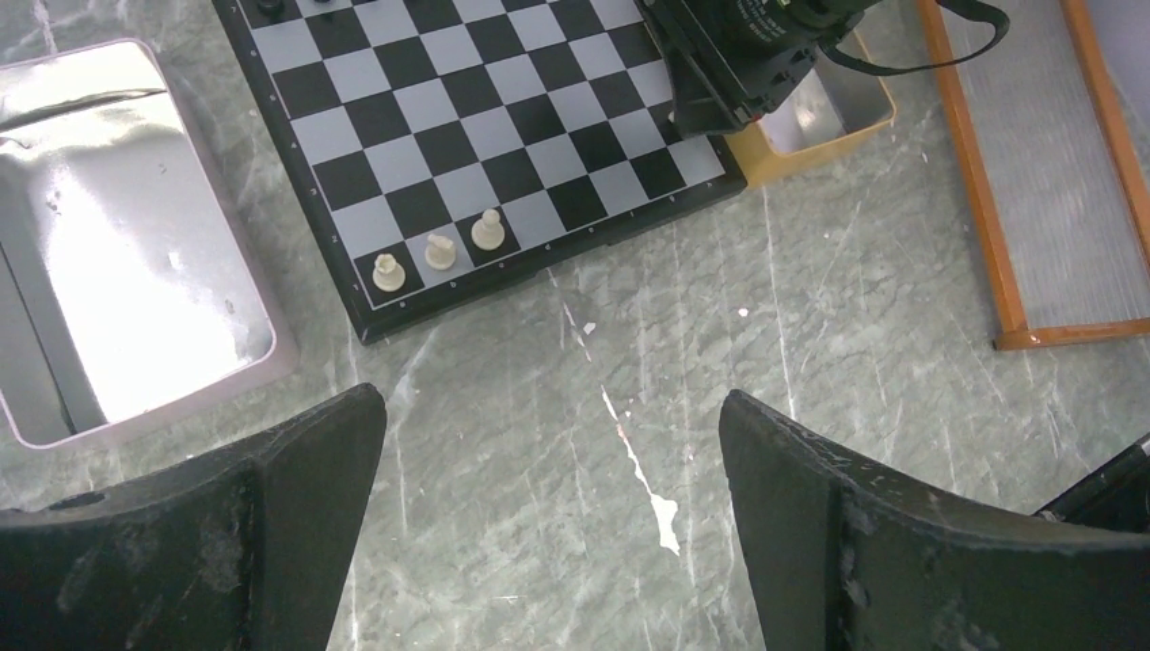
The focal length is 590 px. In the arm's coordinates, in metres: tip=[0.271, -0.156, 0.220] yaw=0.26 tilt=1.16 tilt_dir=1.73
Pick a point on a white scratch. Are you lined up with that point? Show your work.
White scratch: pixel (665, 507)
Going straight down, the gripper lands at: (481, 448)
Offset right in the picture ~ 0.116 m
Offset up in the picture ~ -0.035 m
Picture right, in the arm's axes = (cos(yaw), sin(yaw)) = (cos(0.26), sin(0.26)) = (0.966, 0.257)
Picture up, in the arm's axes = (-sin(yaw), cos(yaw)) = (-0.257, 0.966)
Move = offset right * picture right + offset up * picture up = 0.116 * (0.966, 0.257) + (-0.035) * (-0.257, 0.966) = (0.121, -0.004) m
New position = tip + move = (0.271, -0.156) + (0.121, -0.004) = (0.392, -0.160) m
Length of the move = sqrt(0.121**2 + (-0.004)**2) = 0.121 m
Lined up (within 0.02 m)? 0.121 >= 0.02, so no
